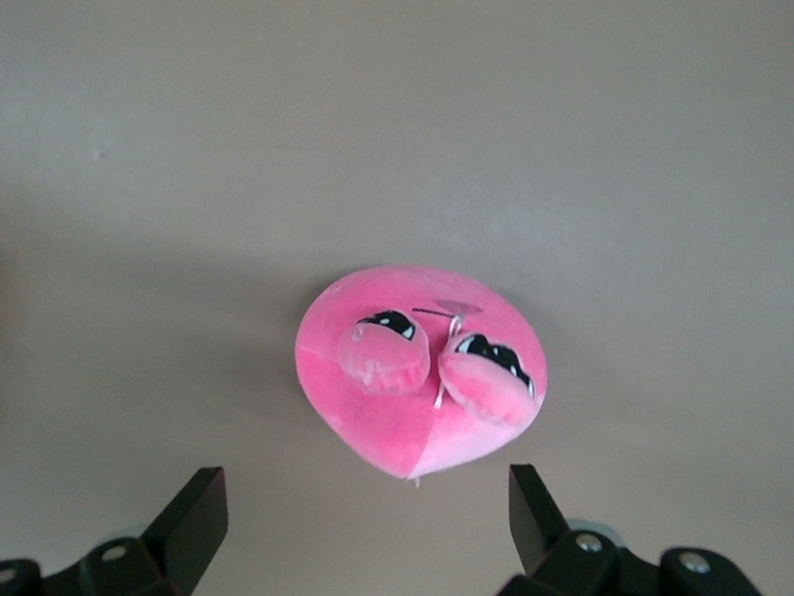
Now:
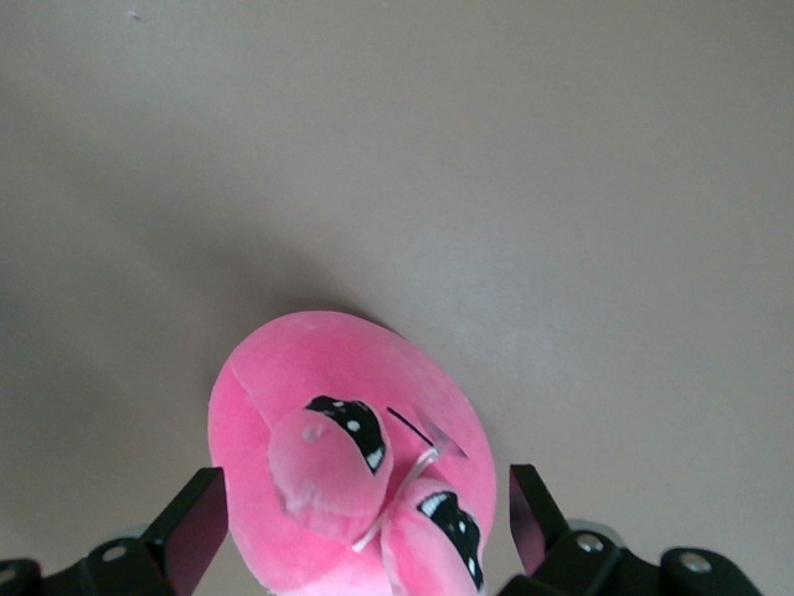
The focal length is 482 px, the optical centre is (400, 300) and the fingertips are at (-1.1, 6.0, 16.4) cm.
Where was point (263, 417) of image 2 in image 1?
[334, 360]
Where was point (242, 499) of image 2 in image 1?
[352, 422]
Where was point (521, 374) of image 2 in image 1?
[517, 245]
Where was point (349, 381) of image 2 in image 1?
[377, 306]
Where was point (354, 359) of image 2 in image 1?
[374, 291]
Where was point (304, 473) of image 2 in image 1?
[363, 357]
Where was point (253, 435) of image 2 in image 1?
[335, 376]
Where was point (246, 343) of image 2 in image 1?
[301, 327]
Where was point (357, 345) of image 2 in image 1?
[373, 282]
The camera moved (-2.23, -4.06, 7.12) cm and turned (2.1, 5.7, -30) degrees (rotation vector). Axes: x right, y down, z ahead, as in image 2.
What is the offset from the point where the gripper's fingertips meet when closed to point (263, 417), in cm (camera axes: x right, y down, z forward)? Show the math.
Match in image 1: (334, 360)
Lens distortion: small
Corrected for the turn = (334, 360) rotated by (-2.1, -5.7, 30) degrees = (260, 324)
Shift in y = 324 - 417 = -93 px
Pixels from centre = 324 - 300 = 24 px
Depth = (focal length * move down - pixels from centre * move ahead) / shift = (482 * (-4.06) - 24 * 7.12) / (-93) = (-1956.92 - 170.88) / (-93) = -2127.8 / (-93) = 22.9 cm
Right of the camera = (x - centre x) * depth / focal length = (263 - 400) * 22.9 / 482 = -6.5 cm
Down from the camera = (y - centre y) * depth / focal length = (417 - 300) * 22.9 / 482 = 5.6 cm
From the fingertips = (right, down, depth) - fingertips = (-6.5, 5.6, 22.9) - (-1.1, 6.0, 16.4) = (-5.4, -0.4, 6.5) cm
Between the fingers? no
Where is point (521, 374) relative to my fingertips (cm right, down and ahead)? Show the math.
Match in image 1: (517, 245)
Lens distortion: small
Corrected for the turn = (517, 245) rotated by (-2.1, -5.7, 30) degrees = (476, 315)
Shift in y = 315 - 374 = -59 px
Pixels from centre = 315 - 300 = 15 px
Depth = (focal length * move down - pixels from centre * move ahead) / shift = (482 * (-4.06) - 15 * 7.12) / (-59) = (-1956.92 - 106.8) / (-59) = -2063.72 / (-59) = 35.0 cm
Right of the camera = (x - centre x) * depth / focal length = (521 - 400) * 35.0 / 482 = 8.8 cm
Down from the camera = (y - centre y) * depth / focal length = (374 - 300) * 35.0 / 482 = 5.4 cm
From the fingertips = (right, down, depth) - fingertips = (8.8, 5.4, 35.0) - (-1.1, 6.0, 16.4) = (9.9, -0.6, 18.6) cm
Between the fingers? no
